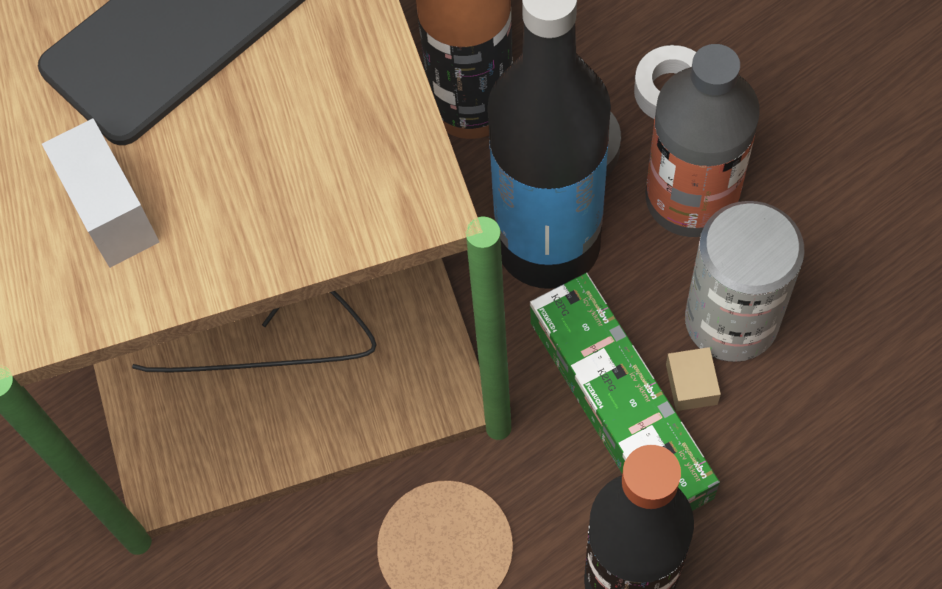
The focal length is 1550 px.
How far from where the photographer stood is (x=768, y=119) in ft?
3.796

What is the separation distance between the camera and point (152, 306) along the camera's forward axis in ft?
2.571

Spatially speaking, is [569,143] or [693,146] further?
[693,146]

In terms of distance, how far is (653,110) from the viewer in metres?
1.152

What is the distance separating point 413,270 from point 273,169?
0.299 m

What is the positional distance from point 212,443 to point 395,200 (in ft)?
1.061

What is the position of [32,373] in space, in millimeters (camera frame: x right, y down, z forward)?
(-220, 40, 776)

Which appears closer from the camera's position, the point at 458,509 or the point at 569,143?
the point at 569,143

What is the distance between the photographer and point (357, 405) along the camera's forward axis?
1.061m

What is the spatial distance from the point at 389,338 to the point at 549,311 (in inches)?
4.51

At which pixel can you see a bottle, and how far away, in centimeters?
[700,141], 100.4 centimeters

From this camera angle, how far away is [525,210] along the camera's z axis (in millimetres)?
1005

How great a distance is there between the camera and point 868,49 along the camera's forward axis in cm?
117.8

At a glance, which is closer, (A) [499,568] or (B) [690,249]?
(A) [499,568]

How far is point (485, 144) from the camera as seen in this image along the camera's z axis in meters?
1.159

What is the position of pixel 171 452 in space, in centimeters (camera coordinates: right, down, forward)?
(-20.4, 10.7, 105.3)

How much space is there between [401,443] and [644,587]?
0.703ft

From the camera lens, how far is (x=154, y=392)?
3.516ft
